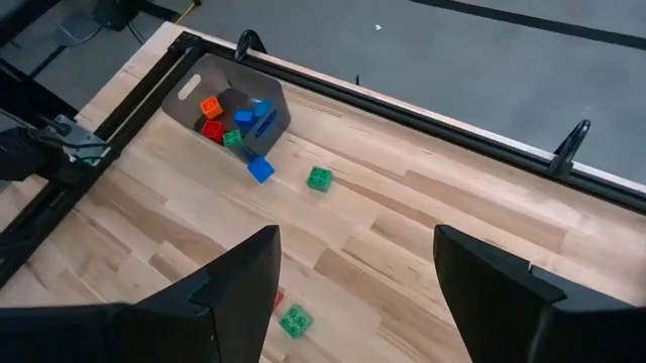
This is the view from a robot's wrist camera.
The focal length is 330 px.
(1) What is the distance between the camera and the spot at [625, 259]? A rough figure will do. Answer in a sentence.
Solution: Its depth is about 404 millimetres.
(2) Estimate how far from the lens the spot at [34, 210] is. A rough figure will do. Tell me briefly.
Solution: 612 millimetres, roughly.
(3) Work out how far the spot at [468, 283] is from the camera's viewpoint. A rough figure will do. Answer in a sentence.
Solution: It's 83 millimetres away.
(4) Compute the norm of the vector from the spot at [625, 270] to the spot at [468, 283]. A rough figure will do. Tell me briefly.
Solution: Around 464 millimetres, point to point.
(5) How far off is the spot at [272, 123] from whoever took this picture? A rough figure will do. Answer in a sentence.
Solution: The depth is 554 millimetres.
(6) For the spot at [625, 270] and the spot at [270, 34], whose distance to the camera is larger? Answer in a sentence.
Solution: The spot at [270, 34], it's more distant.
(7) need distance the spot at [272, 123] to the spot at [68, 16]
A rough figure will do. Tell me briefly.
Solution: About 2896 millimetres, straight-line.
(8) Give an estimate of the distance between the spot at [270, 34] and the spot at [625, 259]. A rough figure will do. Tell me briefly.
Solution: About 1987 millimetres, straight-line.
